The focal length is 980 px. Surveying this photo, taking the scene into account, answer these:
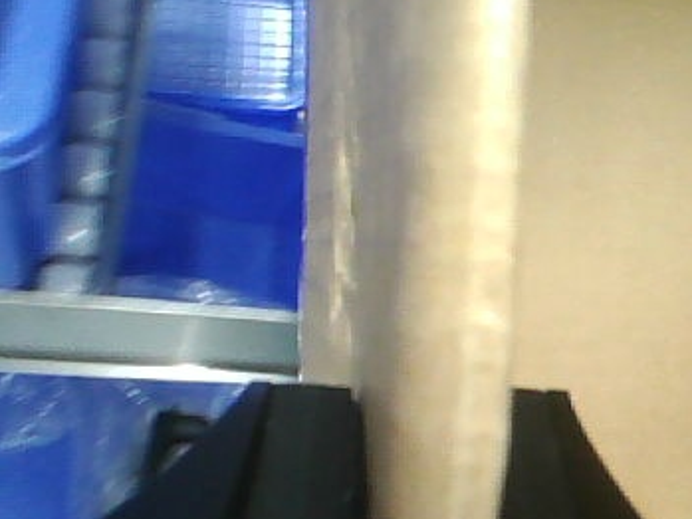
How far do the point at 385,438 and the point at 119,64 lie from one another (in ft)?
1.640

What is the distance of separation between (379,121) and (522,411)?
3.5cm

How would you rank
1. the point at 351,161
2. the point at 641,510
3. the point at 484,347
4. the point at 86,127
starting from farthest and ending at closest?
the point at 86,127, the point at 641,510, the point at 351,161, the point at 484,347

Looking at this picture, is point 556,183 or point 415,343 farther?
point 556,183

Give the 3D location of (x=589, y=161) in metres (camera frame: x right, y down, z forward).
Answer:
(0.082, -0.033, 0.324)

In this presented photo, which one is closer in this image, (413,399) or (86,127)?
(413,399)

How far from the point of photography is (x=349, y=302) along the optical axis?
122 mm

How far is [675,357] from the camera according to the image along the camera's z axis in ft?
1.062

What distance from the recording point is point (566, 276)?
323 millimetres

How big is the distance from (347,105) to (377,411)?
55 millimetres

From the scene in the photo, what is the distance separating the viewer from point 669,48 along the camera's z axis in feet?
1.080

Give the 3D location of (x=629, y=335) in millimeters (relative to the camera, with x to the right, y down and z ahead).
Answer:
(94, 25, 321)

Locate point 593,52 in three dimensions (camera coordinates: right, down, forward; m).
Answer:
(0.083, -0.070, 0.324)

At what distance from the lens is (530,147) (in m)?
0.330

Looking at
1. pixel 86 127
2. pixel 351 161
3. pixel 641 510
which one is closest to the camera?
pixel 351 161

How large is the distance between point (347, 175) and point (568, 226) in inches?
7.86

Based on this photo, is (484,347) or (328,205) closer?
(484,347)

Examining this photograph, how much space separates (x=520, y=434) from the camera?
0.337 ft

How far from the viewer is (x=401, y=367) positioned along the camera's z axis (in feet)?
0.293

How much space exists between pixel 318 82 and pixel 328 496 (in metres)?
0.131

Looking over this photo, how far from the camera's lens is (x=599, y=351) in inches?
12.52

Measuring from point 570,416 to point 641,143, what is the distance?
239 mm

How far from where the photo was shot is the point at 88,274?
0.516m
